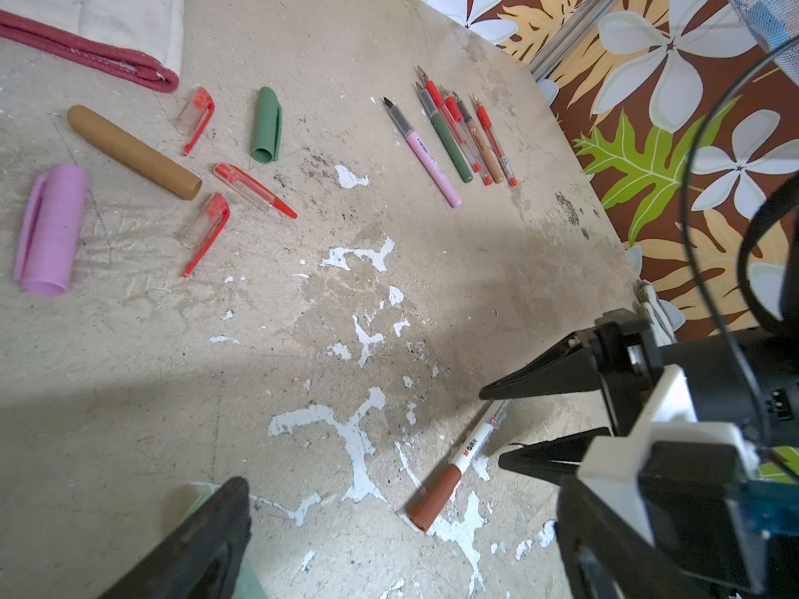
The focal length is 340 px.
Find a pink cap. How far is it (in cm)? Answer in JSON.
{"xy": [53, 216], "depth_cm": 14.5}
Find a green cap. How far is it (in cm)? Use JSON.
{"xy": [268, 126], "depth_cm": 23.1}
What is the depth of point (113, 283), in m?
0.158
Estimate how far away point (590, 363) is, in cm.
18.7
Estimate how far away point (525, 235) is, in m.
0.409
